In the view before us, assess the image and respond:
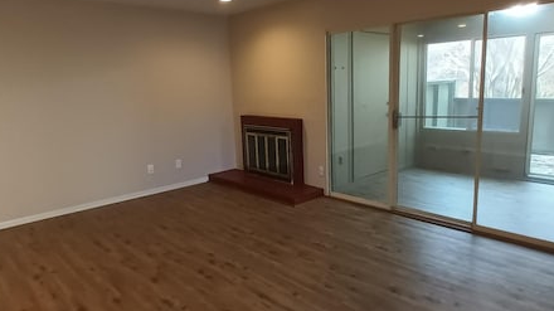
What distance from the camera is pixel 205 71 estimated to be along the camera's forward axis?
5808 millimetres

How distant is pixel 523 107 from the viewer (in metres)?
4.95

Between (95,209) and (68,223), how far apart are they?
47 cm

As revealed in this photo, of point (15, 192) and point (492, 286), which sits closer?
point (492, 286)

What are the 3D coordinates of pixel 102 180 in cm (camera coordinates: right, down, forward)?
(-216, 31, 505)

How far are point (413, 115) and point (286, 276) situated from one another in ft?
8.17

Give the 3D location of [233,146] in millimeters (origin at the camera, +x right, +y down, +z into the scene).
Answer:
(-678, -145, 6303)

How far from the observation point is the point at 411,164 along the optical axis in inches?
184

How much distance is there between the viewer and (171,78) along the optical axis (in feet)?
18.0

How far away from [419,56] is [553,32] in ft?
6.37

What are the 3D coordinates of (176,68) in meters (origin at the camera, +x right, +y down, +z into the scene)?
(-1.37, -1.21, 5.50)

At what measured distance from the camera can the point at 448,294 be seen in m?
2.62

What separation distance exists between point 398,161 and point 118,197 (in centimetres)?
354

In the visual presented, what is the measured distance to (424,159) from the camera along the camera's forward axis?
4.89 metres

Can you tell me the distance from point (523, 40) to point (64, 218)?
577 cm

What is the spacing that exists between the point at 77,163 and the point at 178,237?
1.84 metres

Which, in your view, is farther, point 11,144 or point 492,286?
point 11,144

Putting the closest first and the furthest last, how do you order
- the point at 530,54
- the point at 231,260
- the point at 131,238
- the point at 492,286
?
1. the point at 492,286
2. the point at 231,260
3. the point at 131,238
4. the point at 530,54

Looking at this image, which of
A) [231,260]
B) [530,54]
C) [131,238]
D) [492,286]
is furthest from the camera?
[530,54]

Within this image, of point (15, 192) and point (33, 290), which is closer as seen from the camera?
point (33, 290)

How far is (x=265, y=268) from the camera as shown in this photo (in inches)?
124

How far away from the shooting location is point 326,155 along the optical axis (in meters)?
4.91

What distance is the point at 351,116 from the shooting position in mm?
4821
